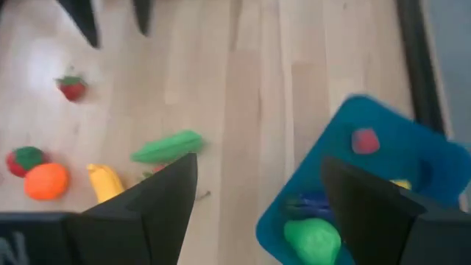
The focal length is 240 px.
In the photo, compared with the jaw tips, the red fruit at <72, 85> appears higher.
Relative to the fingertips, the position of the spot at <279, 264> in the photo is lower.
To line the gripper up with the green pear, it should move 2.7 in right and 5.1 in down.
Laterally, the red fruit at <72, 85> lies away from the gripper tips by 10.6 in left.
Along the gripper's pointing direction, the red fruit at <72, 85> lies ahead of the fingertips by 11.0 in.
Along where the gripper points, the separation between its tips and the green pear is 3.8 in.
